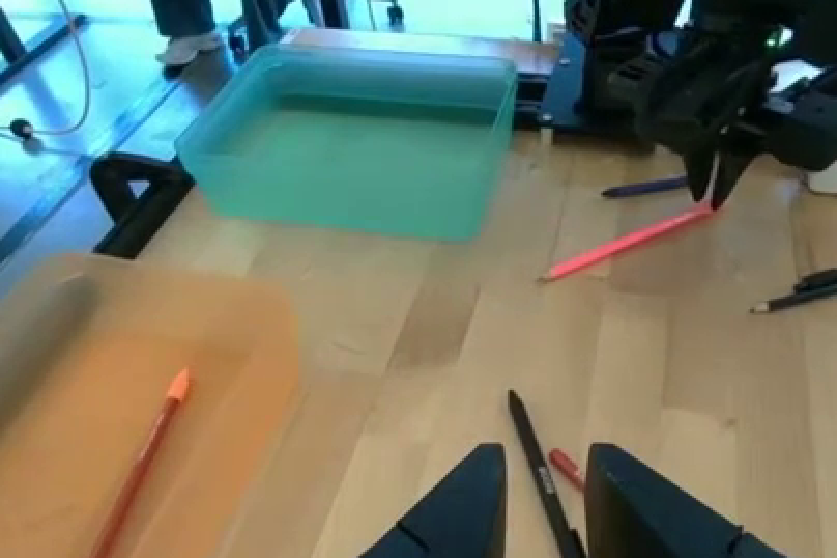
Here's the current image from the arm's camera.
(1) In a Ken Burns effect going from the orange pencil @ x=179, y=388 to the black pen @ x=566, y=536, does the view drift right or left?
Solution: right
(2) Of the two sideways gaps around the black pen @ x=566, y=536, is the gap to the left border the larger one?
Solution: yes
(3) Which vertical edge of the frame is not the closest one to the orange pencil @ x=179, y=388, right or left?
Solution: right
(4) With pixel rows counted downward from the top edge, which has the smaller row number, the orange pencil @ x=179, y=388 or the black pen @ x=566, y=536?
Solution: the orange pencil
